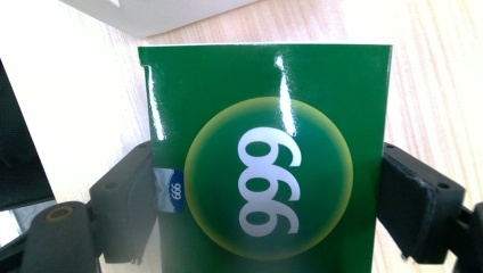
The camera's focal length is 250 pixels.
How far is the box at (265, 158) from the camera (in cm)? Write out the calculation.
True span ~ 7.2 cm
Edge pixels: (154, 158), (381, 158)
Span in pixels = 381 - 154 = 227 px
Depth = focal length * true span / span in pixels = 250 * 7.2 / 227 = 7.9 cm
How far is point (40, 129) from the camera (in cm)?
18.5
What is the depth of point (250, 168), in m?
0.077
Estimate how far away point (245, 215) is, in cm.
8.0
